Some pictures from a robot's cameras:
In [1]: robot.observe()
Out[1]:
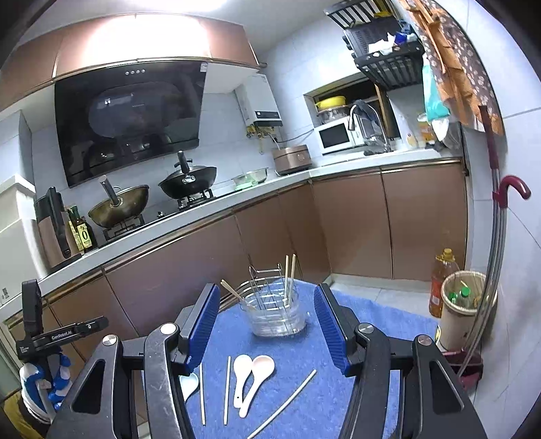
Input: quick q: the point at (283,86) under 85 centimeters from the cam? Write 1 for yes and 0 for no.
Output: 0
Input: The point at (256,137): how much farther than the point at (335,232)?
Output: 46.0 centimeters.
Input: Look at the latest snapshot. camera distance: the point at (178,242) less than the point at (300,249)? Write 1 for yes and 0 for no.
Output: 1
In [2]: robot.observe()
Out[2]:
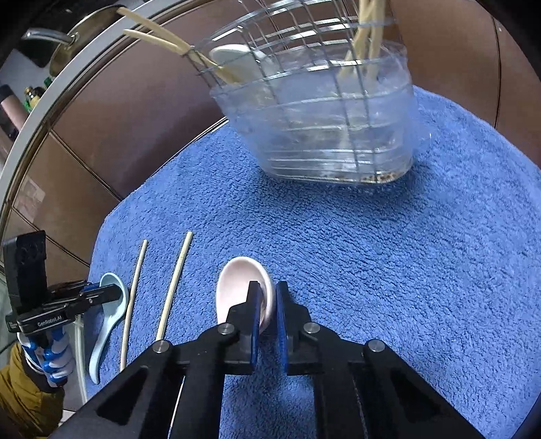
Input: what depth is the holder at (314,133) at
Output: 12.3 centimeters.
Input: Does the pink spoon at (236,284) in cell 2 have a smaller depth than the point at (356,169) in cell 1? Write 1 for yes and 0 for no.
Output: 1
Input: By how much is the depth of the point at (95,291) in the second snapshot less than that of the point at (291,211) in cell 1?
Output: 97.6 centimeters.
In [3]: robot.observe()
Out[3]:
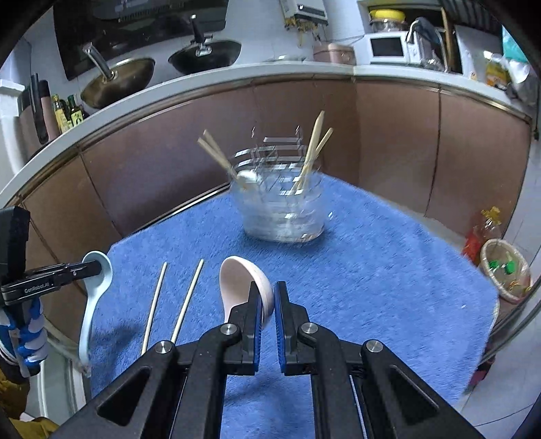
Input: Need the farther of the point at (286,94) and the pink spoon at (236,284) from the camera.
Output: The point at (286,94).
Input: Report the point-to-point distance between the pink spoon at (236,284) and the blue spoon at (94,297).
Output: 20.9 centimeters.
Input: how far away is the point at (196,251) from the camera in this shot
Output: 35.9 centimeters.
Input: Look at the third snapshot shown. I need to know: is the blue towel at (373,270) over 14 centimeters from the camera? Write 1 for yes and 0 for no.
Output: 1
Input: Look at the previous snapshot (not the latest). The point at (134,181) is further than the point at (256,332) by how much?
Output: 35.4 centimeters.
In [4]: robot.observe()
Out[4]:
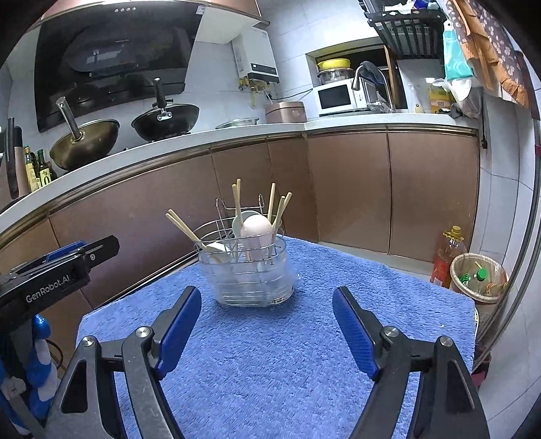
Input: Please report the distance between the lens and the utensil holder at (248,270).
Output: 29.3 centimeters.
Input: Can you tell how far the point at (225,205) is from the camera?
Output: 74.8 centimeters.
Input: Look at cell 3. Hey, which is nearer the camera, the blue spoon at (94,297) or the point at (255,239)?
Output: The blue spoon at (94,297).
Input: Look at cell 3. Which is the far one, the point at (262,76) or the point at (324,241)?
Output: The point at (262,76).
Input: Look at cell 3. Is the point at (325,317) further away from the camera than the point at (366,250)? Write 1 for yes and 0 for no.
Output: 0
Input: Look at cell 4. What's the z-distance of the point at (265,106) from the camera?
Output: 158.6 centimeters.
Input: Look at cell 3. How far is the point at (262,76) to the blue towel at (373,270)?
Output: 67.0 centimeters.
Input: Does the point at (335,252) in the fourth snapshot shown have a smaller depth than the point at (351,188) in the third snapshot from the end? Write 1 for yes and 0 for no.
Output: 0
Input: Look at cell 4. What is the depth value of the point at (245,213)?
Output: 29.9 centimeters.
